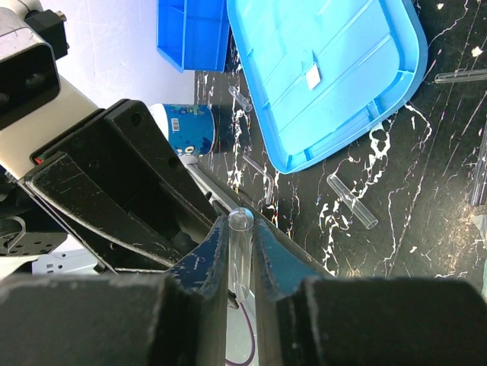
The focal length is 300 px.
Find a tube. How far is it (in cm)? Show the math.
Pixel: (367, 219)
Edge pixels: (328, 176), (374, 226)
Size in the image = √((374 − 328)² + (226 − 176)²) = 68 px
True size ≈ 7.5 cm
Depth = focal length × true size / size in the image = 300 × 7.5 / 68 = 33.1 cm
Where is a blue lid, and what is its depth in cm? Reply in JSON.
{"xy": [332, 66], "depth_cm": 31.8}
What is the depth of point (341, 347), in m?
0.03
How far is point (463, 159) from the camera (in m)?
0.23
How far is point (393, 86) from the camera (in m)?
0.26
